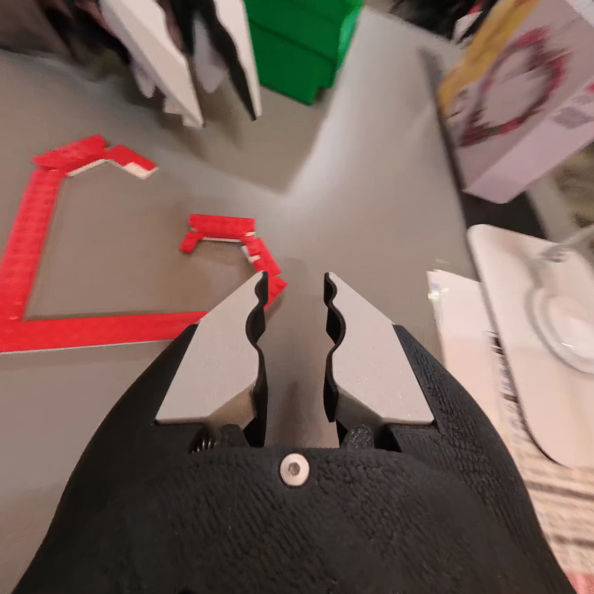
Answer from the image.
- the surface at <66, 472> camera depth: 5 inches
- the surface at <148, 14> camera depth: 5 inches
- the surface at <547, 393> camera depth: 8 inches
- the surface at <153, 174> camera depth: 8 inches
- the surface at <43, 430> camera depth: 5 inches
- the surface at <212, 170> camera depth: 9 inches
